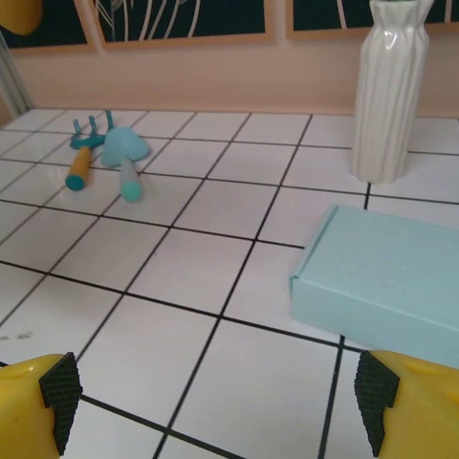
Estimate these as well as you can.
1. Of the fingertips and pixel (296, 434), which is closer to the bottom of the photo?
Pixel (296, 434).
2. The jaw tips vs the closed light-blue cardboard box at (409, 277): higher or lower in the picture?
Lower.
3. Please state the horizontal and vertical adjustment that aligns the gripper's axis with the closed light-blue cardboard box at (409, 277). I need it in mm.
Right 143 mm and down 78 mm.
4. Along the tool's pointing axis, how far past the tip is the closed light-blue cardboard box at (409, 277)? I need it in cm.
16.2 cm.
